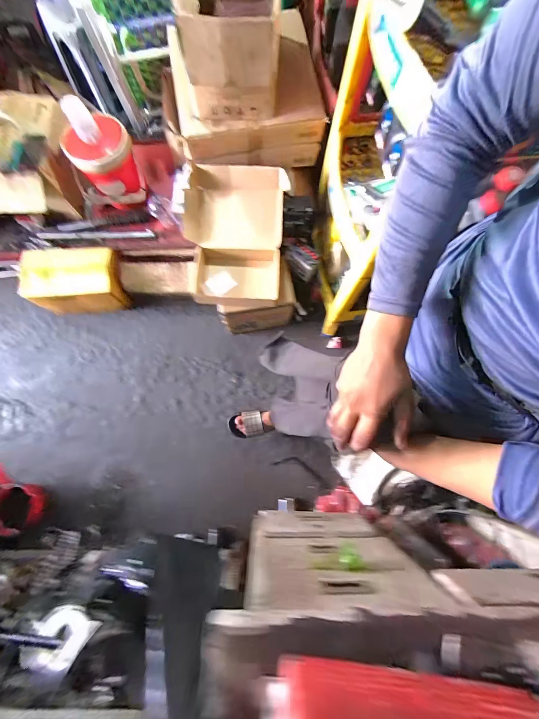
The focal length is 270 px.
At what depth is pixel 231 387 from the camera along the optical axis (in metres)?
1.262

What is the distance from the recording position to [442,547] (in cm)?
89.2

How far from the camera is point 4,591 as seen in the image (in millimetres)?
875

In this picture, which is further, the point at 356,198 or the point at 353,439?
the point at 356,198

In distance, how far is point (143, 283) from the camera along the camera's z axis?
3.917 feet

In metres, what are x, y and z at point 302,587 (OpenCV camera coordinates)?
(0.068, 0.476, 0.565)

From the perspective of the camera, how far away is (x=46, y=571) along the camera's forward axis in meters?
0.929

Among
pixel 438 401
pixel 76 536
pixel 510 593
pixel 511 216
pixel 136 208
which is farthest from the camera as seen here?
pixel 136 208

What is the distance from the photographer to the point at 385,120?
31.70 inches

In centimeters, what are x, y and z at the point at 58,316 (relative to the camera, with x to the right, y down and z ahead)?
(-102.7, -20.7, 131.1)

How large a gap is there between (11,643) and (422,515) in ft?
4.532

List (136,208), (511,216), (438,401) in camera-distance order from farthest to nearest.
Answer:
(136,208)
(438,401)
(511,216)

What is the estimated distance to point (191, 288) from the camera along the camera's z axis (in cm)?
121.6

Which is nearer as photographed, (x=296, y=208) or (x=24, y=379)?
(x=296, y=208)

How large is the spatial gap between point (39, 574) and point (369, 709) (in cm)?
115.6

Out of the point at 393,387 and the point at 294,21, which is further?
the point at 294,21

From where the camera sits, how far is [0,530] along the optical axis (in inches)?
41.23

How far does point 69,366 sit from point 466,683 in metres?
1.541

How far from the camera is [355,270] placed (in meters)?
0.867

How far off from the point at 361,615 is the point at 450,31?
972mm

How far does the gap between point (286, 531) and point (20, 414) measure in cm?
123.8

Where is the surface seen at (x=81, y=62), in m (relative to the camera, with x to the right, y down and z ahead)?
(-0.830, -1.312, 1.192)

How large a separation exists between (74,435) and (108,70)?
153.0cm
